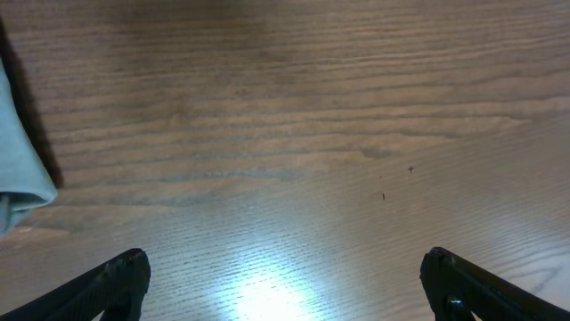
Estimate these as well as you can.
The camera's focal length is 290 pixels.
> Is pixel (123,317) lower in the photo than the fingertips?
Yes.
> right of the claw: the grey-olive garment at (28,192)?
No.
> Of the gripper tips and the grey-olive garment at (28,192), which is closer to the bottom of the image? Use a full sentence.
The gripper tips are closer to the bottom edge than the grey-olive garment at (28,192).
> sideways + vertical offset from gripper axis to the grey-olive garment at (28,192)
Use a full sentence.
To center the grey-olive garment at (28,192) on the tool axis, the gripper moves 6.5 in left and 1.0 in down.
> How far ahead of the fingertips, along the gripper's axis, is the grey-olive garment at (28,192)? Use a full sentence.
Along the tool axis, the grey-olive garment at (28,192) sits beyond the tool tip by 3.3 in.
